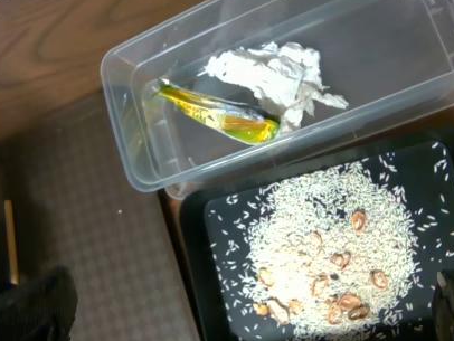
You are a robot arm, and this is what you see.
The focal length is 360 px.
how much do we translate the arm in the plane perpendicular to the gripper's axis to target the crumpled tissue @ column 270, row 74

Right 1.8 cm; up 0.7 cm.

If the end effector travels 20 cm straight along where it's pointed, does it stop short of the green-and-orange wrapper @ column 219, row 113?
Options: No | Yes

Yes

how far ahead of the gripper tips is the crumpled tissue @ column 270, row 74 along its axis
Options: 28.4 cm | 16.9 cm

28.4 cm

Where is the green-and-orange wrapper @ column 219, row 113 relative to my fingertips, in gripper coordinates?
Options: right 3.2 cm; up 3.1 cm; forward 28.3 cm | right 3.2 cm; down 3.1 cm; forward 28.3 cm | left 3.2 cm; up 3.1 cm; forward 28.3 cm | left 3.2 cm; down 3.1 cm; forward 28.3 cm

left 3.2 cm; down 3.1 cm; forward 28.3 cm

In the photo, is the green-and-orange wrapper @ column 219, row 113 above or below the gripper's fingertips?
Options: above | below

above

